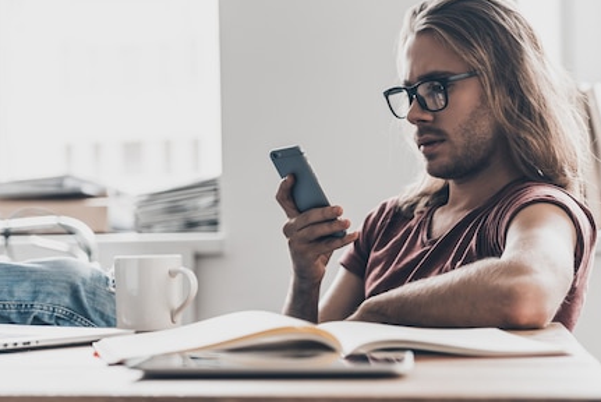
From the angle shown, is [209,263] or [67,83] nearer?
[209,263]

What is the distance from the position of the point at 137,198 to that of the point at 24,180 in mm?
295

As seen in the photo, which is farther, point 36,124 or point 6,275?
point 36,124

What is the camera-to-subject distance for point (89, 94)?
2.93 m

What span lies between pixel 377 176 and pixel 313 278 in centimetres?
60

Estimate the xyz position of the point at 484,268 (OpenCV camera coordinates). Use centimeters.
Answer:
(21, 8, 119)

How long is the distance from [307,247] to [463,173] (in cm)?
29

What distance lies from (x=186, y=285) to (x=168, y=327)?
1.08 m

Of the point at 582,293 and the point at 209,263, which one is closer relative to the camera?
the point at 582,293

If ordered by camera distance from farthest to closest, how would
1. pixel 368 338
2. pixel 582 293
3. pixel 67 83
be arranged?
pixel 67 83 > pixel 582 293 > pixel 368 338

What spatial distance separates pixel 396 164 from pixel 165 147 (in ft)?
2.75

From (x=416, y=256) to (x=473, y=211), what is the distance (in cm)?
12

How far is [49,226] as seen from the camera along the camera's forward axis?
90.1 inches

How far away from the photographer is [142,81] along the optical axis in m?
2.88

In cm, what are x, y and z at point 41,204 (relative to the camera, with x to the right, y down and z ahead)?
(-63, 1, 257)

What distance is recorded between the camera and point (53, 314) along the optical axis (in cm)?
142

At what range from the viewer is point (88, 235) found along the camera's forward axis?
6.95 ft

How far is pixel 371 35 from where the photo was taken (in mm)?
2260

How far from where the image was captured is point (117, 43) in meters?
2.90

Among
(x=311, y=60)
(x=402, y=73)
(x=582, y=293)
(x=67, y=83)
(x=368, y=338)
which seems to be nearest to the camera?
(x=368, y=338)

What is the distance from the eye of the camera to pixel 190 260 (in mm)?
2313

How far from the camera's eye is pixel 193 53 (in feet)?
9.35

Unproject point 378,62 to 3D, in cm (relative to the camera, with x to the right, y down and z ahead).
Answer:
(17, -30, 226)
